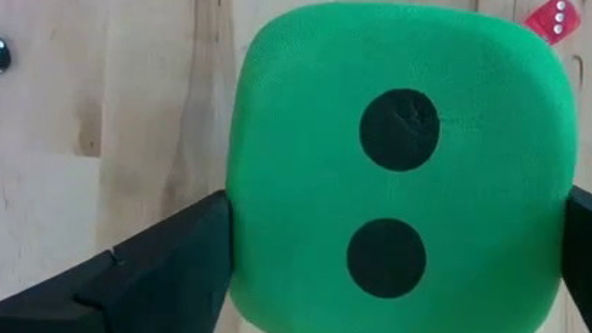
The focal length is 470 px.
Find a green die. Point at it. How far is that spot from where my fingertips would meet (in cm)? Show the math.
Where the fingertips would meet: at (404, 214), depth ≈ 10.9 cm
Green die: at (405, 139), depth ≈ 9.8 cm
Forward = object depth - fingertip depth = 9.8 - 10.9 = -1.1 cm
Right of the fingertips ≈ -0.1 cm
Down from the fingertips ≈ -1.8 cm
Straight-line distance = √(forward² + right² + down²) = √((-1.1)² + (-0.1)² + (-1.8)²) = 2.1 cm
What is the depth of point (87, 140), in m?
0.181
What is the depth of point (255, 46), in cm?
10.1
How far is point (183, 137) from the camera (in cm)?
18.0
